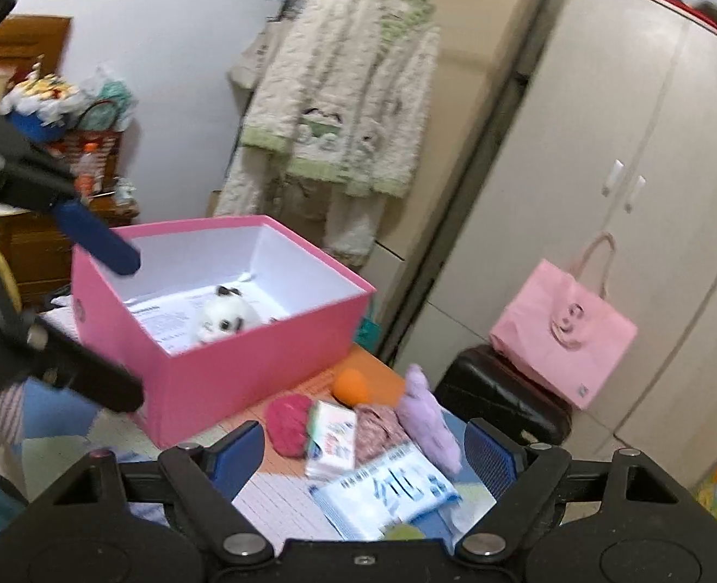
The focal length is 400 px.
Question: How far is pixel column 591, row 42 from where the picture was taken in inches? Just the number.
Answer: 32

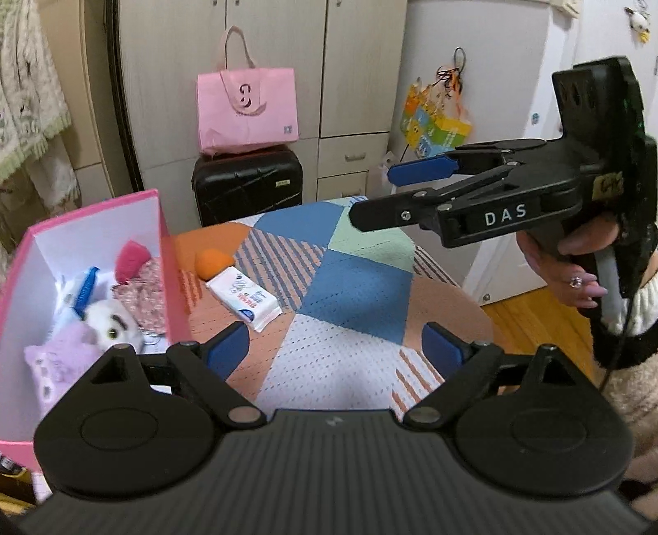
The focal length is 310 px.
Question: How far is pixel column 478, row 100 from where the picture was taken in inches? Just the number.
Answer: 31

